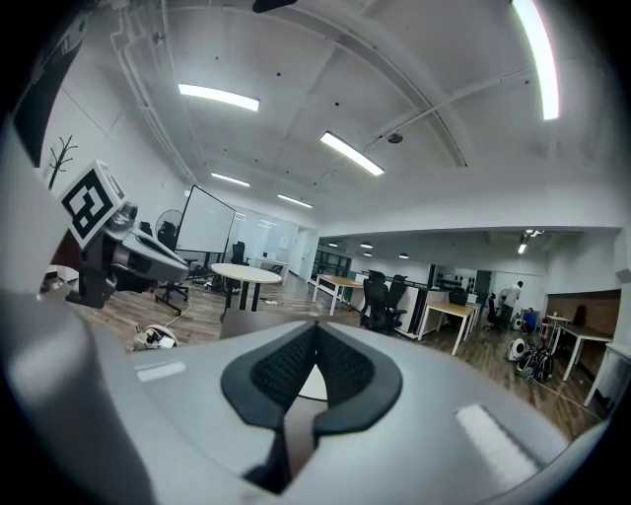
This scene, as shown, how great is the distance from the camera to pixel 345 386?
0.073 m

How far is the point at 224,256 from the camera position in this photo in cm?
268.5

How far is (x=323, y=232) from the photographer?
5678 millimetres

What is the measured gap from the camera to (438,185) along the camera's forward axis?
2.308 m

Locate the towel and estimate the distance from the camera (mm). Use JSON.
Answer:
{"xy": [310, 386], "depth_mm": 353}

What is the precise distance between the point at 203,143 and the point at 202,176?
3.981 ft

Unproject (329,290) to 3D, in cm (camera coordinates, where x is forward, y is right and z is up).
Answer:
(498.2, 37.6, -144.5)

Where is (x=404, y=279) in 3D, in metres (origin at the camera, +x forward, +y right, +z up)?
(2.676, 1.703, -0.618)

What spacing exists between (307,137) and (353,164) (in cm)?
129.0

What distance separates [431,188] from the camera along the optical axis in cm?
243.5

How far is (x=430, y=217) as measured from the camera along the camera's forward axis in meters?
2.428

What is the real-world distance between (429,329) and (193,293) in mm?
4745

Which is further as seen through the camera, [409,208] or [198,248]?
[409,208]

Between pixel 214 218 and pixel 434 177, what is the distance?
419.0cm

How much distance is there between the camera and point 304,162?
12.094 ft

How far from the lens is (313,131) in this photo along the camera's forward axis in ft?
8.473

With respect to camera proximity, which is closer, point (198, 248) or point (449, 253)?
point (198, 248)

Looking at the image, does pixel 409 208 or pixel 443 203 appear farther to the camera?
pixel 409 208
